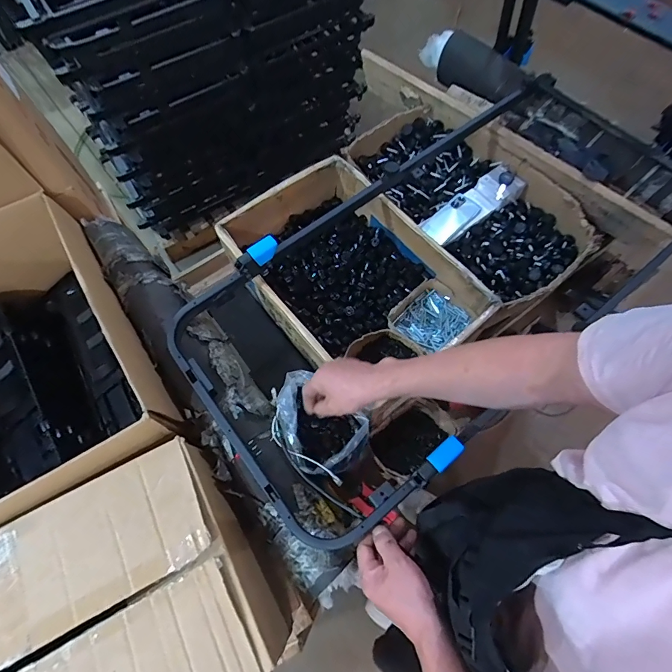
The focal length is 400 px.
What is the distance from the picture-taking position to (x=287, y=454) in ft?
2.167

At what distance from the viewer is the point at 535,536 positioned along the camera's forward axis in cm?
35.2

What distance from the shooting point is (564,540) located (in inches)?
12.39

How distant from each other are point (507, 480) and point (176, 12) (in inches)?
58.69

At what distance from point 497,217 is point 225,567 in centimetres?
91.9

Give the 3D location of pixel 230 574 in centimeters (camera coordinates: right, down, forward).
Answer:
(-14.1, 31.7, 53.3)

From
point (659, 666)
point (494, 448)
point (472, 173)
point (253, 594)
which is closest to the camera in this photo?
point (659, 666)

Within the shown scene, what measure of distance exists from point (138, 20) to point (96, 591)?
1380 mm

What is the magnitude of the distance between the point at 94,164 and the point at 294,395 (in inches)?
82.73

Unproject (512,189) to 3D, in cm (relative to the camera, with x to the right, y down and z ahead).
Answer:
(41.8, -34.8, 94.8)

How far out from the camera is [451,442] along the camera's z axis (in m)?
0.587

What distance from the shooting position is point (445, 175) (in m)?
1.055

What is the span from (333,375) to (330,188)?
1.982 feet

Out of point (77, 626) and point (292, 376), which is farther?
point (292, 376)

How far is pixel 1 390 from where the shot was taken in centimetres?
79.1

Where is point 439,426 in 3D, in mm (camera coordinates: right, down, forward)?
(215, 189, 833)

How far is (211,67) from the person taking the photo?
134.1cm

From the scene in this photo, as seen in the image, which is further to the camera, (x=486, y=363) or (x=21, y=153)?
(x=21, y=153)

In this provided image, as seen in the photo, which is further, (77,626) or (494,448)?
(494,448)

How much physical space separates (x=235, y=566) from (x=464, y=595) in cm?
30.0

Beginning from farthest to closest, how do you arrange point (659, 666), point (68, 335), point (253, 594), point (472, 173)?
point (472, 173) → point (68, 335) → point (253, 594) → point (659, 666)

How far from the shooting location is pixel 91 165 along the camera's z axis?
2124 millimetres

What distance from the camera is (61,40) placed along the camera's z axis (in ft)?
3.510
